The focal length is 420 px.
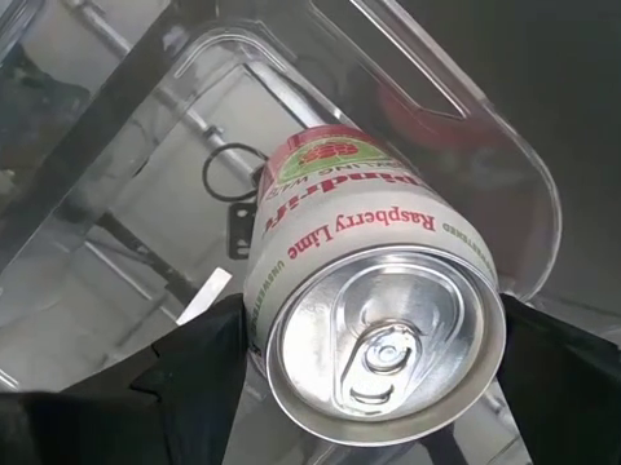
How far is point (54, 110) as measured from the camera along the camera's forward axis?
8.28 inches

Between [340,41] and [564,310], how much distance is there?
0.186m

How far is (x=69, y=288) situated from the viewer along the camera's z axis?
0.726 feet

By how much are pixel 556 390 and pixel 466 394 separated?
0.025 meters

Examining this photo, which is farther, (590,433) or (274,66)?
(274,66)

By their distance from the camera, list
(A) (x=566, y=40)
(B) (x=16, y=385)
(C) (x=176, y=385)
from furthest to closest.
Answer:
1. (B) (x=16, y=385)
2. (A) (x=566, y=40)
3. (C) (x=176, y=385)

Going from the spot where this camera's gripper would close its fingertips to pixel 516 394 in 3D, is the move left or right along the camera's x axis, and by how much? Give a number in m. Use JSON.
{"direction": "right", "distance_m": 0.029}

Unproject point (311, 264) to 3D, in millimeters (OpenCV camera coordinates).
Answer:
(0, 7, 88)

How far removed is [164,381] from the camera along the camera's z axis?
0.061 meters

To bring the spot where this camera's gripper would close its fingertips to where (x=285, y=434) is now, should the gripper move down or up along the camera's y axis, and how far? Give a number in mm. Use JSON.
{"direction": "down", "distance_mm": 92}

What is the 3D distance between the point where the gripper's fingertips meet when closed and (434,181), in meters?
0.125

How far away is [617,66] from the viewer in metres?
0.206

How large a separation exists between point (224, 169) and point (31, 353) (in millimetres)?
142

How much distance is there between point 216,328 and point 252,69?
16.0cm

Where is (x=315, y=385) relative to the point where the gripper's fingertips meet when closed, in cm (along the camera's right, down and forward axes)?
(-1.4, 1.6, -1.3)

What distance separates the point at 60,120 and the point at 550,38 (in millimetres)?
248

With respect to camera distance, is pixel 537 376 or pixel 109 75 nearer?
pixel 537 376

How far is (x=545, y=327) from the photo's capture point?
81mm

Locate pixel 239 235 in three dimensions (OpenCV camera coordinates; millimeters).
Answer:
(-36, 2, 217)

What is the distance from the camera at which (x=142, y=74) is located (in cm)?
20.8

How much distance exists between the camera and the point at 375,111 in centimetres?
20.9

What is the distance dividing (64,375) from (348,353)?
0.657 feet

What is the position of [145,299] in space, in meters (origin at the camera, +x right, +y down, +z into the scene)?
(-0.086, 0.035, 0.222)

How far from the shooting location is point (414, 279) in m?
0.088

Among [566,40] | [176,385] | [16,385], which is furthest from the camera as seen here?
[16,385]

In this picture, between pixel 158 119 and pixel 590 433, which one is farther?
pixel 158 119

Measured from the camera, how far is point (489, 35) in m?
0.204
